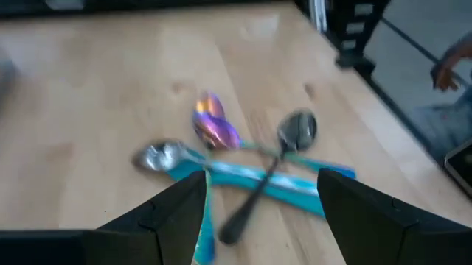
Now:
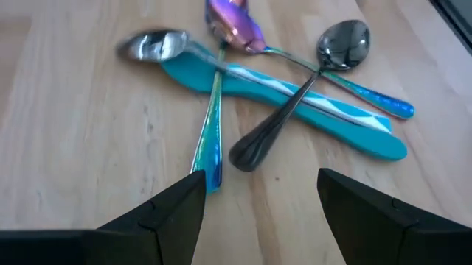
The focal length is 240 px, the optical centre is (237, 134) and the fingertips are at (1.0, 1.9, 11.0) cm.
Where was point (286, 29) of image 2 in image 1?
[255, 121]
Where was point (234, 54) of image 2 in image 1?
[218, 151]
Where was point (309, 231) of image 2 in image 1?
out of view
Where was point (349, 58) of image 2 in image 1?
[299, 145]
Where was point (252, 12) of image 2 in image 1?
[227, 115]
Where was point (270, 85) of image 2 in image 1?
[244, 174]
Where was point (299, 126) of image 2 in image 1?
[269, 201]
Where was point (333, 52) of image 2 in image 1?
[288, 140]
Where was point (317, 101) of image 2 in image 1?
[280, 182]
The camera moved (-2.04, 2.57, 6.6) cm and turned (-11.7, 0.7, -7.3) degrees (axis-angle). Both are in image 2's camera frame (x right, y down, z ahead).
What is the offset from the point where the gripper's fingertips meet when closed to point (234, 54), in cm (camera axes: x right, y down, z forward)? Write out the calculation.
Match in image 1: (218, 151)
Lens distortion: small
With the camera's turn undone = (218, 151) rotated by (11.7, -0.7, 7.3) degrees = (216, 99)
Disparity in y = 99 - 54 = 45 px
Pixels from centre = 99 - 134 = -35 px
Depth = (focal length × move down - pixels from centre × move ahead) / disparity = (240 × 2.57 - (-35) × 6.6) / 45 = (616.8 - (-231)) / 45 = 847.8 / 45 = 18.8 cm
Right of the camera = (x - centre x) × depth / focal length = (234 - 237) × 18.8 / 240 = -0.2 cm
Down from the camera = (y - centre y) × depth / focal length = (54 - 134) × 18.8 / 240 = -6.3 cm
Offset = (right, down, depth) - fingertips = (-0.2, -6.3, 18.8) - (1.0, 1.9, 11.0) = (-1.2, -8.2, 7.8) cm
Between the fingers? no
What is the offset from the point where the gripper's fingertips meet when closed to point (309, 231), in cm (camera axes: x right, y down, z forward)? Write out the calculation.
Match in image 1: out of view, so can't triangulate
Depth by eye ≈ 13.2 cm
Right of the camera = (x - centre x) × depth / focal length = (309 - 237) × 13.2 / 240 = 4.0 cm
Down from the camera = (y - centre y) × depth / focal length = (231 - 134) × 13.2 / 240 = 5.3 cm
Offset = (right, down, depth) - fingertips = (4.0, 5.3, 13.2) - (1.0, 1.9, 11.0) = (3.0, 3.4, 2.2) cm
Between the fingers? no
